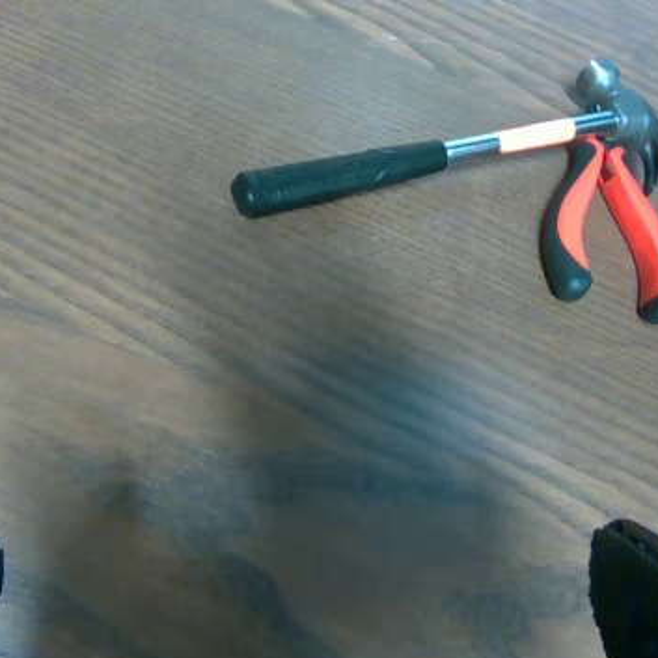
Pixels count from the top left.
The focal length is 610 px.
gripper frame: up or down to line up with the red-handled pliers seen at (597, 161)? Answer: In gripper coordinates, pointing straight at the red-handled pliers seen at (597, 161) requires the gripper to move up.
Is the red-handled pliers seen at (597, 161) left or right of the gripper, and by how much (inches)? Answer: The horizontal offset in the image from the tool tip to the red-handled pliers seen at (597, 161) is 4.8 inches to the right.
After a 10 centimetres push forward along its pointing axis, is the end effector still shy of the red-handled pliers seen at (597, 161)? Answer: yes
